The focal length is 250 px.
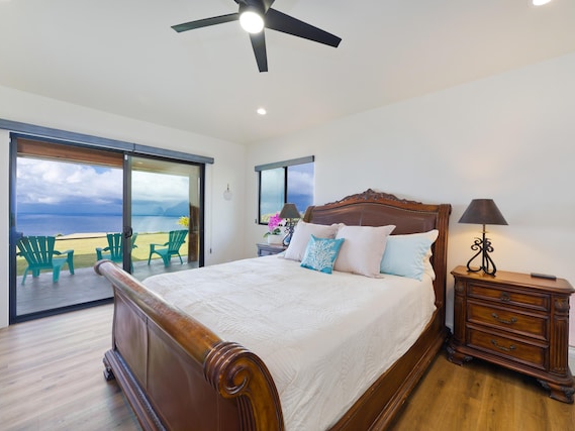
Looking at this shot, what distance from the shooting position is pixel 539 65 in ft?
6.84

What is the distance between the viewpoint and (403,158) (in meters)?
2.88

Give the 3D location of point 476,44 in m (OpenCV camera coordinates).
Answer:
(1.50, -1.35, 1.90)

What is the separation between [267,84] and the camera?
2.66 metres

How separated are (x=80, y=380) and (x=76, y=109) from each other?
3.12 meters

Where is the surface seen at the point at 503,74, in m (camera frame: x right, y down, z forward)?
(2.04, -1.33, 2.25)

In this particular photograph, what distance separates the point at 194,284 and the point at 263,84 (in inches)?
82.8

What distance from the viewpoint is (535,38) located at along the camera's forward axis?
1811 millimetres

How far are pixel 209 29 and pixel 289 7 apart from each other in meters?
0.63

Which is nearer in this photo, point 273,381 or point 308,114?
point 273,381

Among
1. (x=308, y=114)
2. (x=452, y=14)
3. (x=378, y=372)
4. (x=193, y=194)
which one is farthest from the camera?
(x=193, y=194)

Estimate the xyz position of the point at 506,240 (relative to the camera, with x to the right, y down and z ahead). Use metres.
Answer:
(2.06, 0.24, 2.24)

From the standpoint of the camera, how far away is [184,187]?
4484 millimetres

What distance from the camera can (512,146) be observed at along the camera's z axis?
7.26 feet

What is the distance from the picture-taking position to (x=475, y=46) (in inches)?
75.8

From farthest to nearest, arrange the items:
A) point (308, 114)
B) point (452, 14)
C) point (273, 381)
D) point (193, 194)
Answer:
1. point (193, 194)
2. point (308, 114)
3. point (452, 14)
4. point (273, 381)

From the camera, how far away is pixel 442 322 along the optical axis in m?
2.43

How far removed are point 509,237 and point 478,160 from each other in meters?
0.79

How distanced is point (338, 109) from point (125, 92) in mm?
2502

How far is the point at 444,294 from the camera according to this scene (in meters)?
2.44

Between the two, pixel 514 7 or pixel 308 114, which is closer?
pixel 514 7

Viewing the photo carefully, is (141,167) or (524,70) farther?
(141,167)

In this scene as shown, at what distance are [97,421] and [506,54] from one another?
402cm
